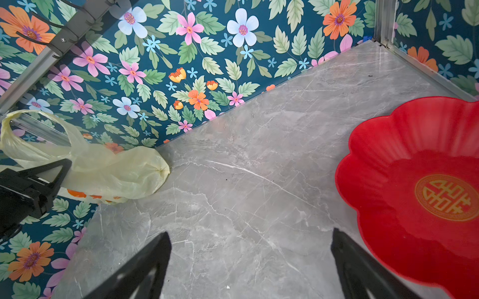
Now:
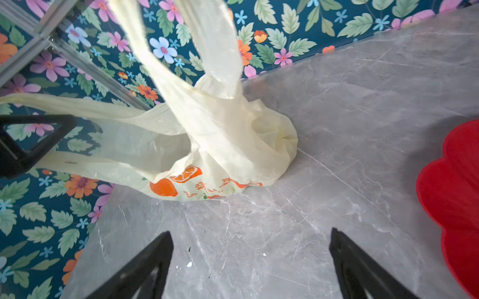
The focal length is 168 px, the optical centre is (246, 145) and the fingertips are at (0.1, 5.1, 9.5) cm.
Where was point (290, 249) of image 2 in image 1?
[251, 273]
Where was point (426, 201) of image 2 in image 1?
[343, 191]
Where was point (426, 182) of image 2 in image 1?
[341, 175]
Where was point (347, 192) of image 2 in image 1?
[294, 202]
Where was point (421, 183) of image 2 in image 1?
[338, 177]
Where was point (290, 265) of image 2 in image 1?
[252, 291]
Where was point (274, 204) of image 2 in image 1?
[234, 231]
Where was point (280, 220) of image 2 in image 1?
[241, 245]
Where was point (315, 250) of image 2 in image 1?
[273, 267]
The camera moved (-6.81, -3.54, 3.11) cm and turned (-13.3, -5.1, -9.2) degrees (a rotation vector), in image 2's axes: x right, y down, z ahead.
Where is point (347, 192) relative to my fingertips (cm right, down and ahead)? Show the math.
In image 1: (294, 202)
Lens distortion: small
Corrected for the turn = (294, 202) rotated by (13.3, 5.1, 9.2) degrees = (301, 170)
Shift in x = 301 - 347 = -46 px
Pixels from centre = 301 - 246 = 55 px
Depth = (focal length · move right - pixels from centre · move ahead) / shift = (168 · (-6.81) - 55 · 3.11) / (-46) = (-1144.08 - 171.05) / (-46) = -1315.13 / (-46) = 28.6 cm
Right of the camera ≈ 17.2 cm
Down from the camera ≈ 7.4 cm
Offset = (right, down, depth) - fingertips = (17.2, 7.4, 28.6) - (0.1, 5.1, 9.5) = (17.1, 2.3, 19.1) cm
Between the fingers? no
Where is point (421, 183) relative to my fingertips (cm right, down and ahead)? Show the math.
In image 1: (338, 177)
Lens distortion: small
Corrected for the turn = (338, 177) rotated by (13.3, 5.1, 9.2) degrees = (352, 154)
Shift in x = 352 - 421 = -69 px
Pixels from centre = 352 - 246 = 106 px
Depth = (focal length · move right - pixels from centre · move ahead) / shift = (168 · (-6.81) - 106 · 3.11) / (-69) = (-1144.08 - 329.66) / (-69) = -1473.74 / (-69) = 21.4 cm
Right of the camera ≈ 22.3 cm
Down from the camera ≈ 4.5 cm
Offset = (right, down, depth) - fingertips = (22.3, 4.5, 21.4) - (0.1, 5.1, 9.5) = (22.2, -0.6, 11.9) cm
Between the fingers? no
